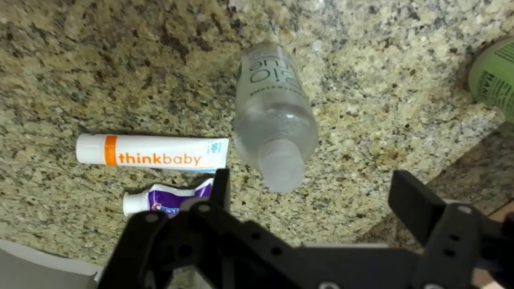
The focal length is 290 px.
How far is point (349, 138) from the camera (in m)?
0.353
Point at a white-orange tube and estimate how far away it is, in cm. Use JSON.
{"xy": [153, 155], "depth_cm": 32.9}
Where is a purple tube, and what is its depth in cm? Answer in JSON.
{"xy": [166, 199], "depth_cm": 37.8}
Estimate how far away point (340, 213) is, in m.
0.434
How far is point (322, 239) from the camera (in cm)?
47.1
